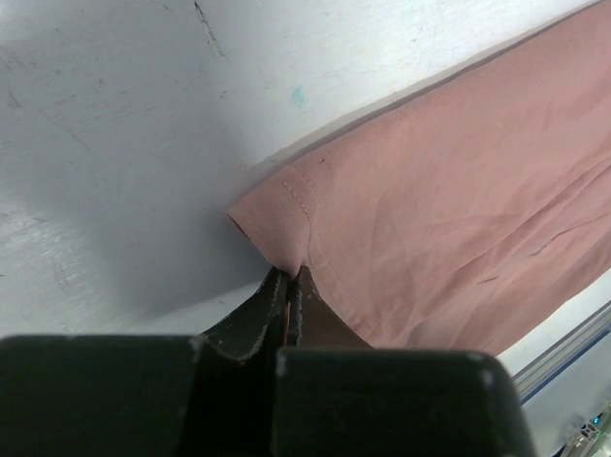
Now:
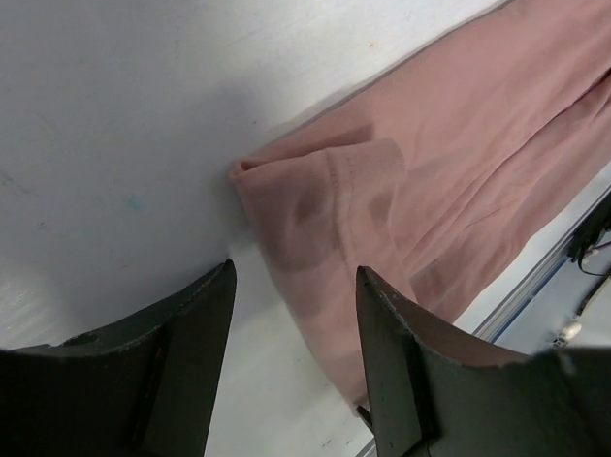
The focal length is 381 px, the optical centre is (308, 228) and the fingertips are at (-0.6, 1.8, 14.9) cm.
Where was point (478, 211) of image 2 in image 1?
[584, 213]
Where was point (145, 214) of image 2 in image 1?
[305, 109]
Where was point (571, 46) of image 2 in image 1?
out of view
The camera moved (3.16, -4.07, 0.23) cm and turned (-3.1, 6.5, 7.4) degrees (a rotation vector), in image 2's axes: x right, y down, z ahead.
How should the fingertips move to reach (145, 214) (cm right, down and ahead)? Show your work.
Same point in image 1: (305, 109)
Lens distortion: small
Without the rotation = (305, 109) rotated by (3.1, -6.5, -7.4) degrees = (244, 89)
Parallax in y = 89 - 214 = -125 px
Pixels from centre = 89 - 228 = -139 px
Depth = (focal length * move down - pixels from centre * move ahead) / parallax = (381 * (-4.07) - (-139) * 0.23) / (-125) = (-1550.67 - (-31.97)) / (-125) = -1518.7 / (-125) = 12.1 cm
Right of the camera = (x - centre x) * depth / focal length = (145 - 308) * 12.1 / 381 = -5.2 cm
Down from the camera = (y - centre y) * depth / focal length = (214 - 228) * 12.1 / 381 = -0.4 cm
From the fingertips = (right, down, depth) - fingertips = (-5.2, -0.4, 12.1) - (-0.6, 1.8, 14.9) = (-4.6, -2.2, -2.8) cm
If I closed now, would that point be between the fingertips? no
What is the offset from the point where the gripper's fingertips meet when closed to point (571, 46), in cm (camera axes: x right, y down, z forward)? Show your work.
Same point in image 1: out of view, so can't triangulate
Estimated depth ≈ 22.0 cm
Right of the camera ≈ 15.4 cm
Down from the camera ≈ -10.6 cm
From the fingertips = (right, down, depth) - fingertips = (15.4, -10.6, 22.0) - (-0.6, 1.8, 14.9) = (16.0, -12.4, 7.1) cm
If I closed now, would that point be between the fingertips? no
